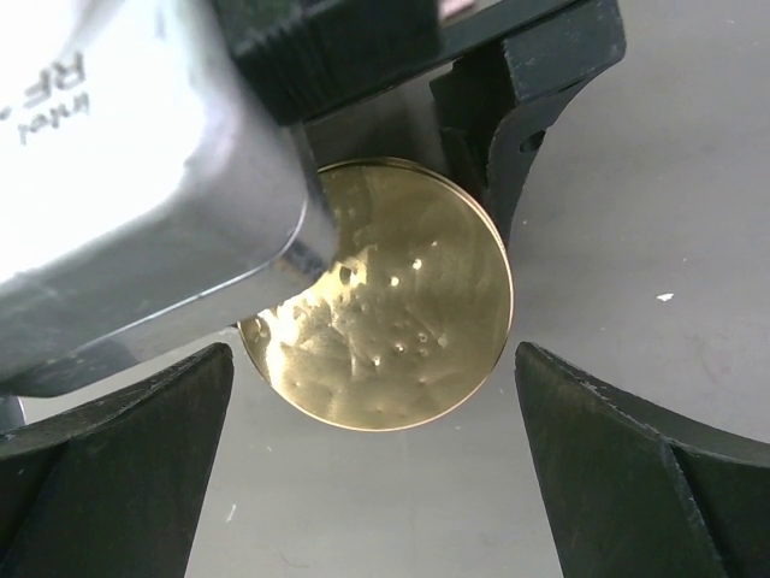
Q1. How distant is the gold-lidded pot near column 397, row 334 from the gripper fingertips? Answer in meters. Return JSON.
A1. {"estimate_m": 0.014}

